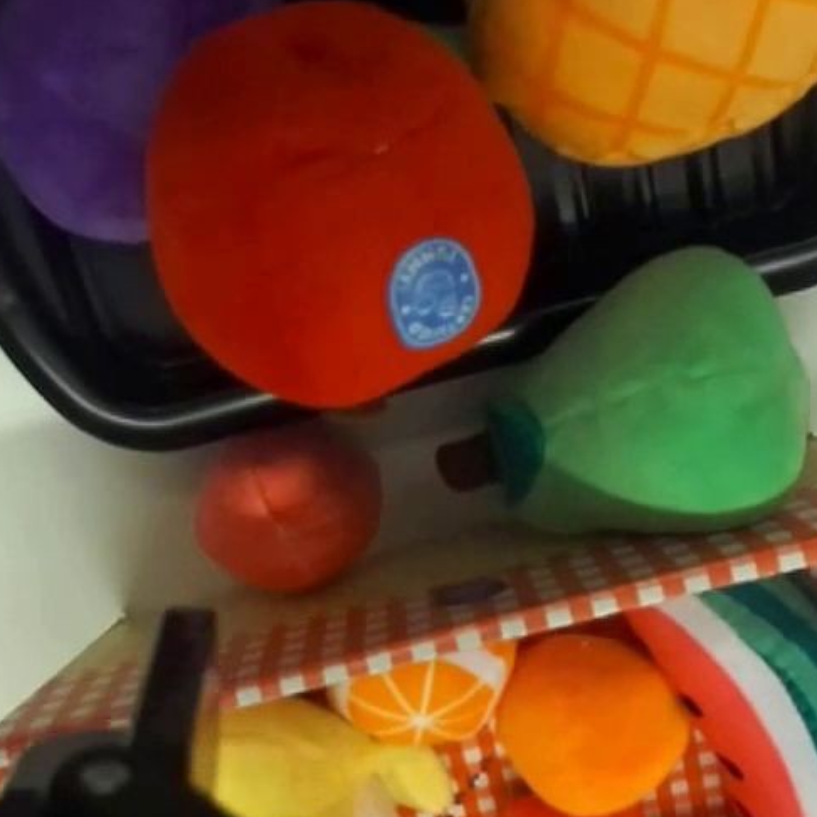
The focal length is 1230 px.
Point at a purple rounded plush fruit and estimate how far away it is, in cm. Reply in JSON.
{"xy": [105, 73], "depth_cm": 26.4}
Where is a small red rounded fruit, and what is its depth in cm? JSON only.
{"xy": [288, 508], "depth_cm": 32.2}
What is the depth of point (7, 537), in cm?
38.3
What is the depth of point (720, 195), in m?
0.328
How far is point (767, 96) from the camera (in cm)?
25.8
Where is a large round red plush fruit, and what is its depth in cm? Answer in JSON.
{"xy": [316, 207], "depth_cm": 22.2}
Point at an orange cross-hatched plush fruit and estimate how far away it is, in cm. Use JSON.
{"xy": [695, 12], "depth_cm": 23.9}
